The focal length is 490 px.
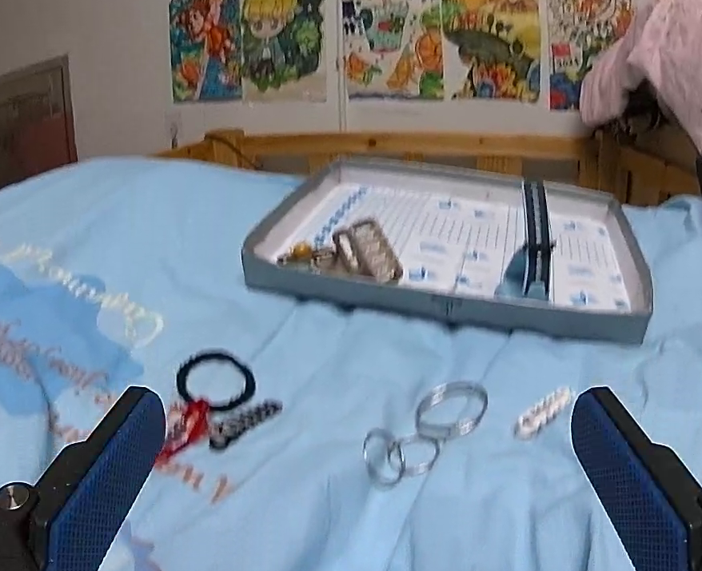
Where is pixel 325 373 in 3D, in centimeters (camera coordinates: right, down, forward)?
(-1.8, 6.1, 33.4)

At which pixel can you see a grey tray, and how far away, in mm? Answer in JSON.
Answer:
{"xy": [440, 309], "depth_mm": 375}

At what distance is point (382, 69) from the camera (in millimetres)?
1217

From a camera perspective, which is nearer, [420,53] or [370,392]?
[370,392]

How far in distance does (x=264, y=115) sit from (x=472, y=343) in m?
1.17

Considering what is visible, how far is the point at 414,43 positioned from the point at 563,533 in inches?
48.58

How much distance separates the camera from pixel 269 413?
11.72 inches

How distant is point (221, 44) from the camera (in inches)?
50.46

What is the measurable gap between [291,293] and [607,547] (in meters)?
0.32

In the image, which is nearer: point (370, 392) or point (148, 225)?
point (370, 392)

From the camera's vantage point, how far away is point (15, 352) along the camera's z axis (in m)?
0.30

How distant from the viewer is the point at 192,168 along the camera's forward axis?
0.58 m

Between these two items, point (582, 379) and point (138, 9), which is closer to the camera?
point (582, 379)

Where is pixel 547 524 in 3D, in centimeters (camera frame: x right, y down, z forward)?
(8.9, 11.1, 19.5)

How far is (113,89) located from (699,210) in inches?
64.59

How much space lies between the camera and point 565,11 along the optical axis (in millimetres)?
1038

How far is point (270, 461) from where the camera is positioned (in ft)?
0.81

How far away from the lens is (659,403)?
24.1 centimetres
